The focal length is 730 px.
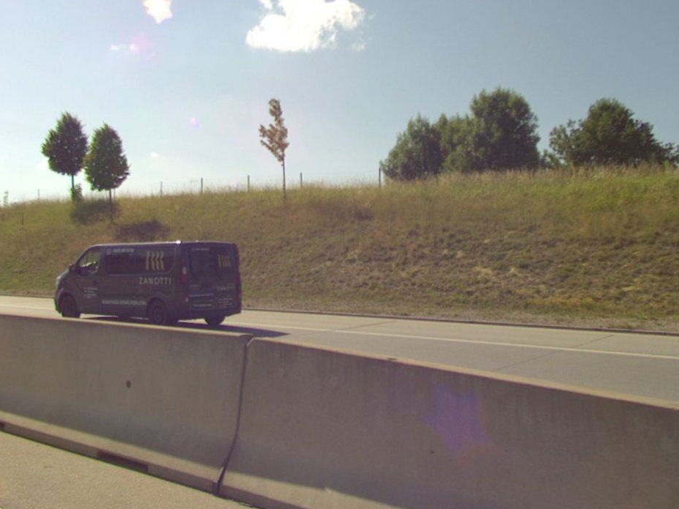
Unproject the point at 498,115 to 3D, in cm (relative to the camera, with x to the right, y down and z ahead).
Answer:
(1019, -878, 4828)

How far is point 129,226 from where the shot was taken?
3917 centimetres

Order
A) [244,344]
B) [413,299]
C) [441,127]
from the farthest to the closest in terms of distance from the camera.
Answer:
[441,127] → [413,299] → [244,344]

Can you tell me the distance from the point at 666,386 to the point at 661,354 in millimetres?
2886

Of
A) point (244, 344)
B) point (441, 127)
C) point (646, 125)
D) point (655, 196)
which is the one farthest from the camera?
point (646, 125)

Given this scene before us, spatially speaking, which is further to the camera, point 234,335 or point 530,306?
point 530,306

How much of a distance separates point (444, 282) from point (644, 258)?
5492 mm

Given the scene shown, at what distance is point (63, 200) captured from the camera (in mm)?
53751

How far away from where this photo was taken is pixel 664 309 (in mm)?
18094

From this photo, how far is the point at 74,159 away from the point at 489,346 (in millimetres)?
42188

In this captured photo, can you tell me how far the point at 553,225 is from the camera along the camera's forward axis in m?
23.6

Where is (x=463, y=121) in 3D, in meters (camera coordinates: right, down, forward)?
(8.65, -9.16, 52.71)

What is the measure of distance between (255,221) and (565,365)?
2366 centimetres

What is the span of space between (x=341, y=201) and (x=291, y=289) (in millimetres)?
19863

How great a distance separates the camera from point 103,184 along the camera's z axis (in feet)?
131

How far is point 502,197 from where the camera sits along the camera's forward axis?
93.4ft

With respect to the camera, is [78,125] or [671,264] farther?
[78,125]

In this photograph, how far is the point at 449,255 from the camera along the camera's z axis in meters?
24.1

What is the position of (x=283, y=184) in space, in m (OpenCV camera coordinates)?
(-2.73, -3.28, 35.03)

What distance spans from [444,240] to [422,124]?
30789 mm

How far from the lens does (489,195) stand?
29.3m

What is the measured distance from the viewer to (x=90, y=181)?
40132 millimetres

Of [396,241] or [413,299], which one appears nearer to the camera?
[413,299]
